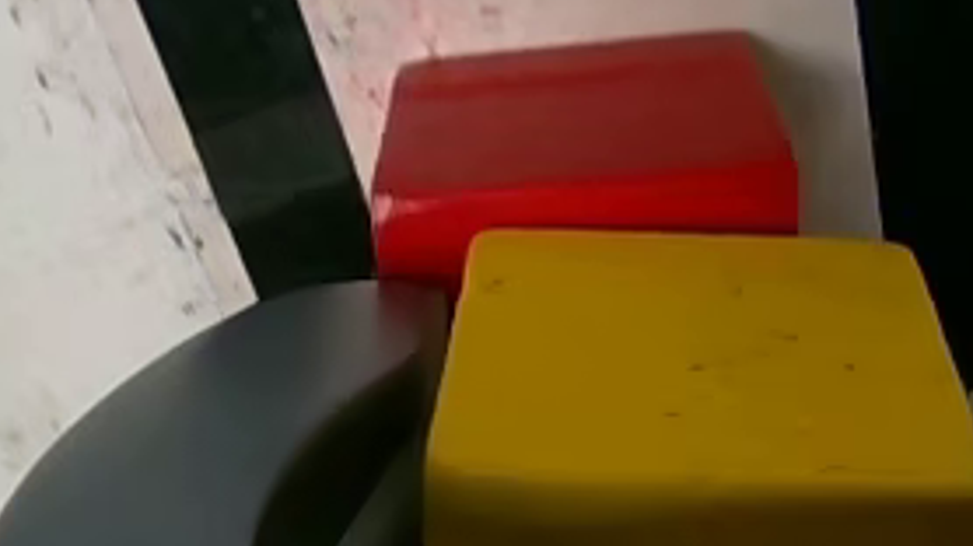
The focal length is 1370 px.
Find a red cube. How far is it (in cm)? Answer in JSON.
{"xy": [582, 155], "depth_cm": 13.3}
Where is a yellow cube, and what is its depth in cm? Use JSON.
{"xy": [705, 523], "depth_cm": 9.6}
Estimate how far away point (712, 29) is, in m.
0.156
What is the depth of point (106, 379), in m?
0.189
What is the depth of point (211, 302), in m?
0.181
